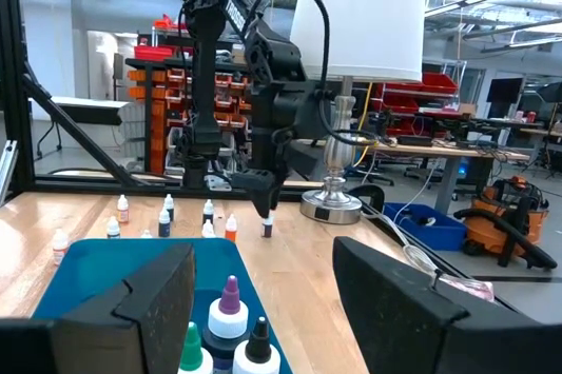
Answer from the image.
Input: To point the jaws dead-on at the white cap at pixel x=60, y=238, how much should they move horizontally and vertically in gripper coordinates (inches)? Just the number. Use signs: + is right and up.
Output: [-9.5, -6.5]
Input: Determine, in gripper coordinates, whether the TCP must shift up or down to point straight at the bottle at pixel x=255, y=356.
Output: down
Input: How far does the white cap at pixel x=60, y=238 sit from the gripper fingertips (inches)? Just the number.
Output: 16.8
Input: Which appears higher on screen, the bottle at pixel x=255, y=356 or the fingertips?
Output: the fingertips
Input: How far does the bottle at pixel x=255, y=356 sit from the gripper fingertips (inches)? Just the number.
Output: 4.6
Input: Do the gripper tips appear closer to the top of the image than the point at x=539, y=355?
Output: yes
